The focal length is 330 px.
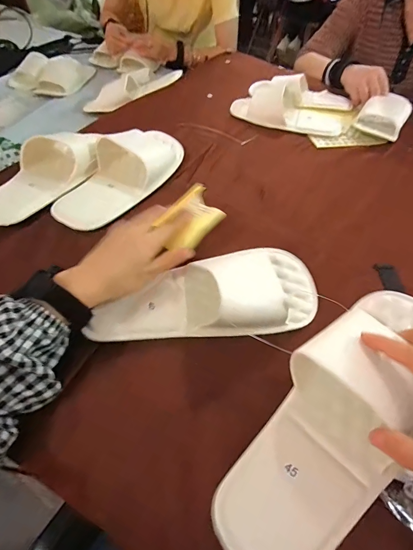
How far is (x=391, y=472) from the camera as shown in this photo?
0.815 feet

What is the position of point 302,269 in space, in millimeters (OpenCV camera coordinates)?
(121, -7, 410)

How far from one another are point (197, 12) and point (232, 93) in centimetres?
55.2

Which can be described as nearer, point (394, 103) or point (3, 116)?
point (394, 103)

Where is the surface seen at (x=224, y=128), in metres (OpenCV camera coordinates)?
(0.038, -0.304, 0.679)

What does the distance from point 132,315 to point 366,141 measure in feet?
1.921

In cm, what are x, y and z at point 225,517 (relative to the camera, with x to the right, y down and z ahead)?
(1.5, 19.3, 26.4)

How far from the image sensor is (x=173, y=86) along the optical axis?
766 mm

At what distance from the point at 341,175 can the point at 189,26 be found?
894 mm

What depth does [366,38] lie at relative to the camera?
0.870 m

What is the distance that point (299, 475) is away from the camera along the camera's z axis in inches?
10.41

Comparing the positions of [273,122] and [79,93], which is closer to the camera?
[273,122]

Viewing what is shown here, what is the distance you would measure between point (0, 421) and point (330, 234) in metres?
0.458

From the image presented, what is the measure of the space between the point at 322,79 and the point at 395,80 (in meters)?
0.280

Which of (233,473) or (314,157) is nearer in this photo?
(233,473)

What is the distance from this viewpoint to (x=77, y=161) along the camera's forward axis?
1.658 ft

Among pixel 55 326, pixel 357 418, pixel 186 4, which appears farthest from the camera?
pixel 186 4

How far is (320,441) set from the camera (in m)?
0.277

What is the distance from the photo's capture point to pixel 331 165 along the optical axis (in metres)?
0.604

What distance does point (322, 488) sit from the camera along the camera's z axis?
0.834ft

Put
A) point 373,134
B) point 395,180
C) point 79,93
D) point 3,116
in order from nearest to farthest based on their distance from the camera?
point 395,180
point 373,134
point 3,116
point 79,93

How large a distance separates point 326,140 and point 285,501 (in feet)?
2.037

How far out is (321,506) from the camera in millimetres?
246
